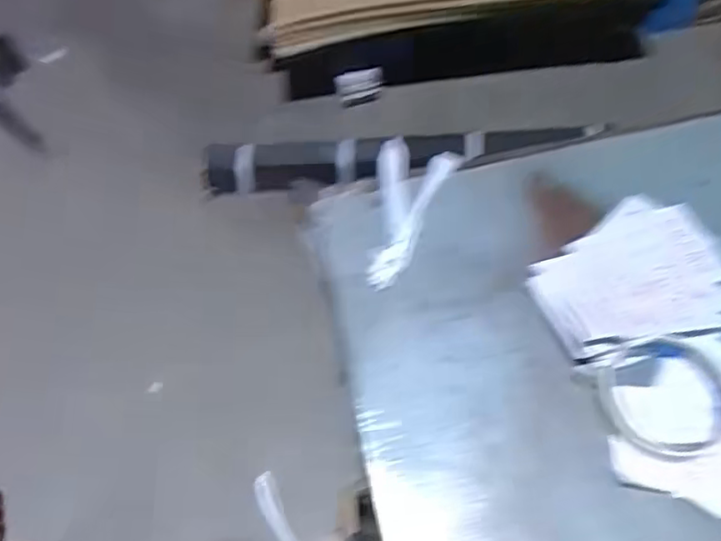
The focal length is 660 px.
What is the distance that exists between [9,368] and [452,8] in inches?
61.58

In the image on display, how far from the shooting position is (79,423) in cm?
179.9

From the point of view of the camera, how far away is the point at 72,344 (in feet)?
6.080

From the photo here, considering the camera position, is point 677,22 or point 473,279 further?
point 677,22

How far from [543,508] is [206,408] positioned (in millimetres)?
1423

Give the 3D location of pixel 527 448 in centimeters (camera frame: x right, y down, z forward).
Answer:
(11.5, 12.3, 44.9)

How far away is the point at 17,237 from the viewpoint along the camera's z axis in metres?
1.942

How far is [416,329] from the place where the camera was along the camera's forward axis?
506 mm

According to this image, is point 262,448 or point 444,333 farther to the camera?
point 262,448

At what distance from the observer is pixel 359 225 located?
0.578m

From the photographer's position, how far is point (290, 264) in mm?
1581

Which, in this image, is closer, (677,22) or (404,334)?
(404,334)

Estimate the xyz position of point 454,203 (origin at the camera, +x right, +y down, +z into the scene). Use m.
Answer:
(0.081, -0.057, 0.566)

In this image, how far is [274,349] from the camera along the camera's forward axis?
1.685 meters

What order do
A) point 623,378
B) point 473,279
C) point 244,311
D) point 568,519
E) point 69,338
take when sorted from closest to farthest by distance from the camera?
point 568,519 → point 623,378 → point 473,279 → point 244,311 → point 69,338

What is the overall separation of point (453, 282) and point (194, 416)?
1.374 meters

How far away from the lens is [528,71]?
77.30 inches

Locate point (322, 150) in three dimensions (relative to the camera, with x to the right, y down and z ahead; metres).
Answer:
(-0.097, -0.313, 1.743)

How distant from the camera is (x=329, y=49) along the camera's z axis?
1870 mm

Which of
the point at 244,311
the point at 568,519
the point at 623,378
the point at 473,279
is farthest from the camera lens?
the point at 244,311

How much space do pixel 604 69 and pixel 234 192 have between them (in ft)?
3.719

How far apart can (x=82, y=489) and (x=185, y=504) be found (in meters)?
0.273

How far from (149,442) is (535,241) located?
1.481 metres
